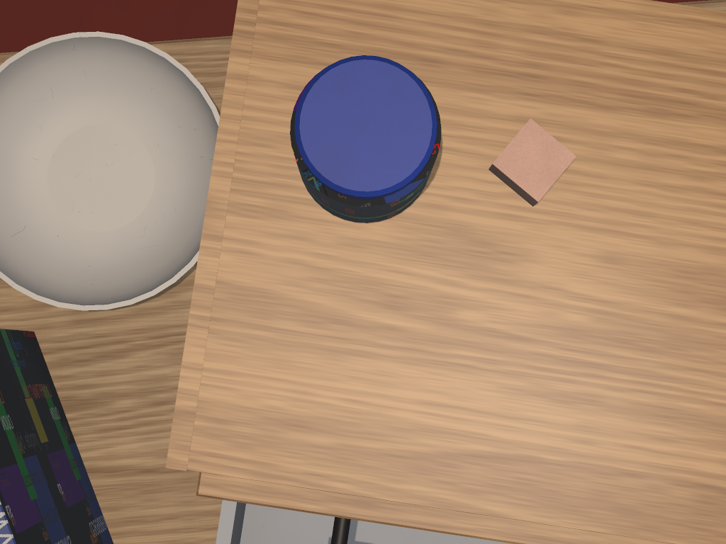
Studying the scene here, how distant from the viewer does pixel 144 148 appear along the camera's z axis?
119.7 centimetres

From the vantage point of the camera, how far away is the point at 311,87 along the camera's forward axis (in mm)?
767

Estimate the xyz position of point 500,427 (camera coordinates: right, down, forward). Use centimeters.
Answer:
(6.2, 7.0, 88.3)

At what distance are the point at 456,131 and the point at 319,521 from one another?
367 mm

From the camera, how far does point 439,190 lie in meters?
0.887

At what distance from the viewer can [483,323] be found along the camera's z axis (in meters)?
0.885

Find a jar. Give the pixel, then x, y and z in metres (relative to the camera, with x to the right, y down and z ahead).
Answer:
[365,138], at (0.001, -0.052, 0.766)

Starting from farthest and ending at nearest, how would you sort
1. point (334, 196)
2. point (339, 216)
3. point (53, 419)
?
point (53, 419) → point (339, 216) → point (334, 196)

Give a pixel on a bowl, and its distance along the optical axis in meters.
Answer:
(101, 170), 1.196 meters

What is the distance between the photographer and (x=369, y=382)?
88.3 centimetres

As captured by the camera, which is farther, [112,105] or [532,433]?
[112,105]

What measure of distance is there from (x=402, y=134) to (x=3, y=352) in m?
0.378

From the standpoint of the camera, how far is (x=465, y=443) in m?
0.882

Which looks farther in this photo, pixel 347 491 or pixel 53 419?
pixel 53 419

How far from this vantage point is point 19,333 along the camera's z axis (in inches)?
44.88

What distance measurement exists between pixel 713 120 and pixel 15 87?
46.9 centimetres

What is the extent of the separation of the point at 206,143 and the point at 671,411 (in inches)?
15.81

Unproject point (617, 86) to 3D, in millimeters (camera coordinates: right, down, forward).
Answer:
(116, -85, 889)

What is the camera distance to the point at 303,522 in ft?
3.865
